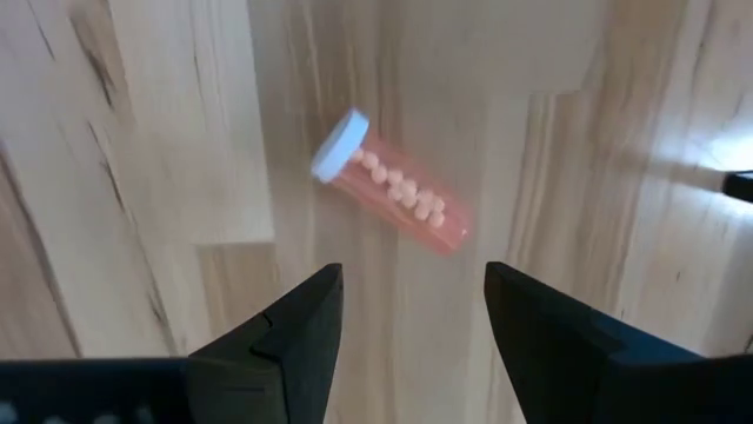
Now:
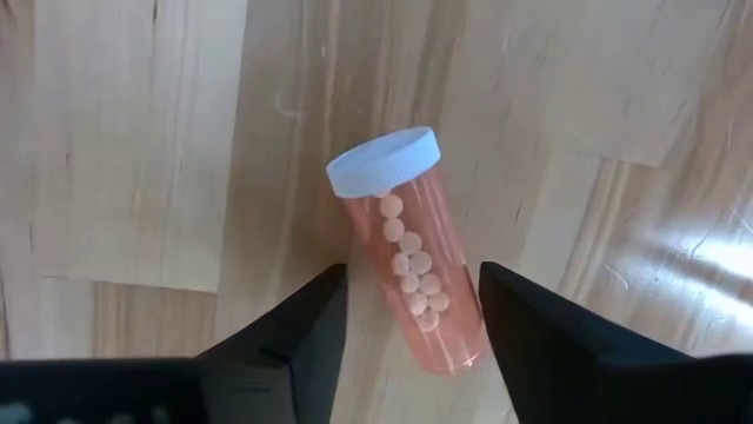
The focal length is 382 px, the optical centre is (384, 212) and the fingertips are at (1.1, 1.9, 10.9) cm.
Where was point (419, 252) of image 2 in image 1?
[405, 180]
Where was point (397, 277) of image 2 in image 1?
[396, 201]
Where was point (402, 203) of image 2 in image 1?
[377, 155]
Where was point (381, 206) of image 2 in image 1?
[363, 163]
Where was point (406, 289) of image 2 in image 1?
[407, 205]
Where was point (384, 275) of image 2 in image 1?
[383, 208]
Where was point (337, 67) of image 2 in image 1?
[319, 72]
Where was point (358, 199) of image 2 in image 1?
[339, 171]
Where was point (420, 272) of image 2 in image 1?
[414, 190]
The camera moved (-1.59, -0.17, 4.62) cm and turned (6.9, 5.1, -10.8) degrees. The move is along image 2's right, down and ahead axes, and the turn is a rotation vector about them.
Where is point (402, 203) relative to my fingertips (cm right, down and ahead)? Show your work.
Same point in image 1: (377, 155)
Lens distortion: small
Without the rotation = (377, 155) rotated by (-6.9, -5.1, 10.8) degrees = (350, 198)
Parallax in x = 350 − 402 = -52 px
Pixels from centre = 350 − 384 = -34 px
Depth = (focal length × move right − pixels from centre × move ahead) ÷ parallax = (382 × (-1.59) − (-34) × 4.62) ÷ (-52) = (-607.38 − (-157.08)) ÷ (-52) = -450.3 ÷ (-52) = 8.7 cm
Right of the camera = (x − centre x) × depth ÷ focal length = (402 − 384) × 8.7 ÷ 382 = 0.4 cm
Down from the camera = (y − centre y) × depth ÷ focal length = (203 − 212) × 8.7 ÷ 382 = -0.2 cm
From the fingertips = (right, down, depth) − fingertips = (0.4, -0.2, 8.7) − (1.1, 1.9, 10.9) = (-0.7, -2.1, -2.2) cm
Is that point where the fingertips would close? no
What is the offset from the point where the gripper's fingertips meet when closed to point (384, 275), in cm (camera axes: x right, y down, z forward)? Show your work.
Same point in image 1: (383, 208)
Lens distortion: small
Without the rotation = (383, 208) rotated by (-6.9, -5.1, 10.8) degrees = (345, 251)
Parallax in x = 345 − 384 = -39 px
Pixels from centre = 345 − 384 = -39 px
Depth = (focal length × move right − pixels from centre × move ahead) ÷ parallax = (382 × (-1.59) − (-39) × 4.62) ÷ (-39) = (-607.38 − (-180.18)) ÷ (-39) = -427.2 ÷ (-39) = 11.0 cm
Right of the camera = (x − centre x) × depth ÷ focal length = (384 − 384) × 11.0 ÷ 382 = 0.0 cm
Down from the camera = (y − centre y) × depth ÷ focal length = (275 − 212) × 11.0 ÷ 382 = 1.8 cm
From the fingertips = (right, down, depth) − fingertips = (0.0, 1.8, 11.0) − (1.1, 1.9, 10.9) = (-1.1, -0.1, 0.1) cm
Is that point where the fingertips would close? yes
